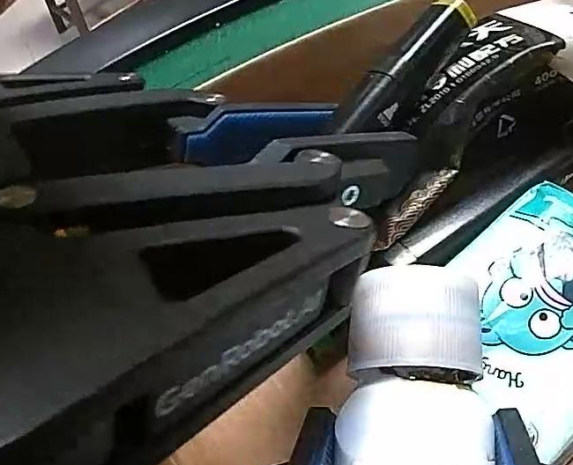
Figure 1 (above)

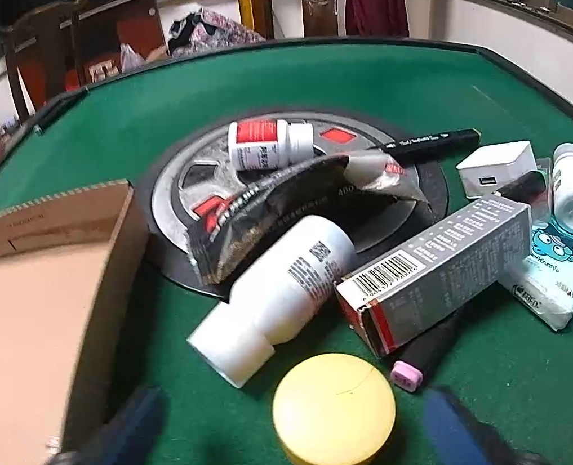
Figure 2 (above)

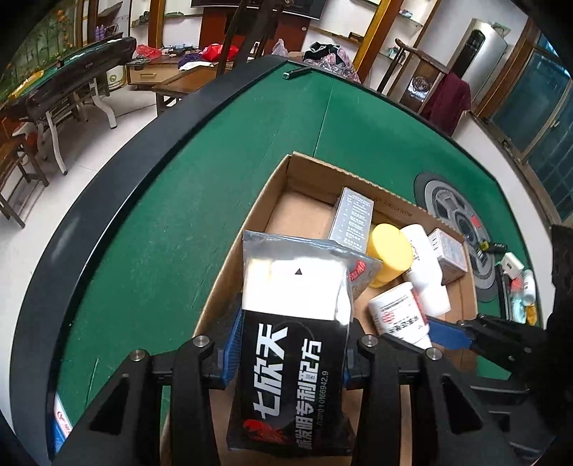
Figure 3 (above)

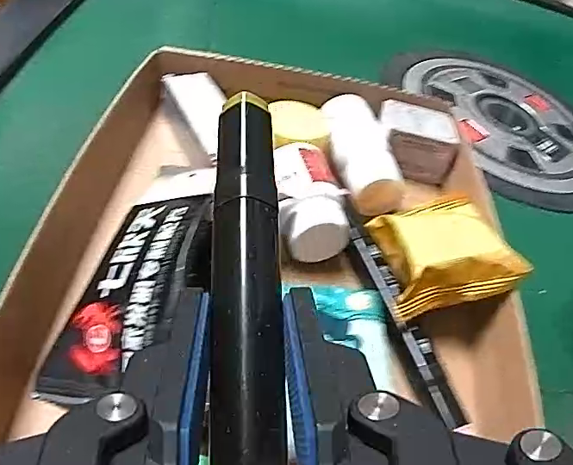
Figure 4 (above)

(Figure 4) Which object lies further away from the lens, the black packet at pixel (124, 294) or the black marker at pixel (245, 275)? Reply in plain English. The black packet, I'd say.
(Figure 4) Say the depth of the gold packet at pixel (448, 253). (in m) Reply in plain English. I'd estimate 0.228 meters.
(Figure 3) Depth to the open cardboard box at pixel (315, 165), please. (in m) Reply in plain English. That's 0.156 meters.
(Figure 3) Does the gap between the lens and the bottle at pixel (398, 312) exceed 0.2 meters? No
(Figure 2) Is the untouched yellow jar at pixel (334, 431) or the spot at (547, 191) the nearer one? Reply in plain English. The untouched yellow jar at pixel (334, 431) is closest.
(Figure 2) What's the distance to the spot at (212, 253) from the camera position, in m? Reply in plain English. It's 0.156 meters away.
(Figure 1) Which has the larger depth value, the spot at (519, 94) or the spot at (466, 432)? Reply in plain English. I think the spot at (519, 94).
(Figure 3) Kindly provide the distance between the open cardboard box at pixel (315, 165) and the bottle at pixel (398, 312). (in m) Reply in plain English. Straight line: 0.116 meters.
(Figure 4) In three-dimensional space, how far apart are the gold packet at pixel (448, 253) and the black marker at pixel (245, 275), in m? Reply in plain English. Roughly 0.133 meters.
